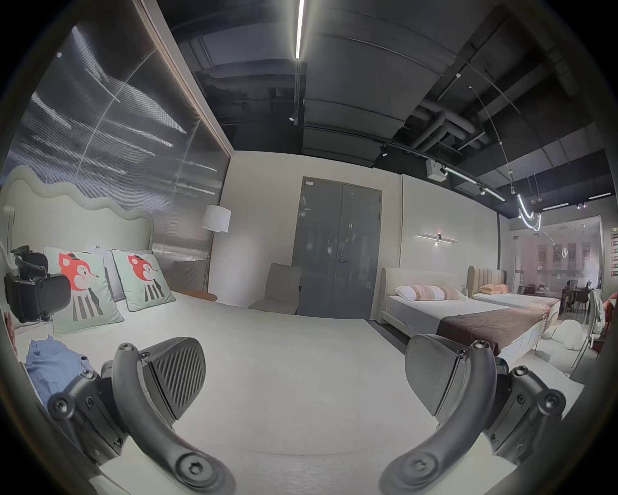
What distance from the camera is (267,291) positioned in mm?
1992

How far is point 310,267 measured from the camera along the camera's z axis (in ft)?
9.707

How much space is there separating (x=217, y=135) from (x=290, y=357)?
302.6 centimetres

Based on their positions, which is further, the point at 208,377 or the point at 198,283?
the point at 198,283

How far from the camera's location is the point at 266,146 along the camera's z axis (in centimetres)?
304.7

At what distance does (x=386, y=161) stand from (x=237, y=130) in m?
3.111

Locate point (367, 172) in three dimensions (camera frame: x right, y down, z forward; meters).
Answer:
(1.089, -1.418, 3.129)

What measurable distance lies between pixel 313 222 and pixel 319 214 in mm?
172

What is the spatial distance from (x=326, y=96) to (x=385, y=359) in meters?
2.478

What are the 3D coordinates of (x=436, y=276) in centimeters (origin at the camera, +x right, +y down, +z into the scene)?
(238.8, 53.1, 287.3)

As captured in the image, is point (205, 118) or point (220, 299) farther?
point (220, 299)

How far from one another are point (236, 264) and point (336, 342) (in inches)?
92.50

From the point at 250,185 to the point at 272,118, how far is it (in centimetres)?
157.7

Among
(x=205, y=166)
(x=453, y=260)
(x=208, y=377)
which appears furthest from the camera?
(x=453, y=260)

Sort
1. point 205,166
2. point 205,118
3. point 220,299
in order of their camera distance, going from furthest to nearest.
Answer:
1. point 220,299
2. point 205,166
3. point 205,118

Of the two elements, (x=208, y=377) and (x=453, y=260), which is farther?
(x=453, y=260)

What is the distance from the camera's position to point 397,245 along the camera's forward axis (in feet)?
10.051

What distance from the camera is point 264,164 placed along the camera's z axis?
9.867 feet

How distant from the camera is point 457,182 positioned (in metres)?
3.148

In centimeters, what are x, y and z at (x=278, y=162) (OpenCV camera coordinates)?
(-55.3, -153.9, 302.5)

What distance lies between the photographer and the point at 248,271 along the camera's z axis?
2.832 m

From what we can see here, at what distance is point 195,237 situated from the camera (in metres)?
2.266

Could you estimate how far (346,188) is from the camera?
3.081 m
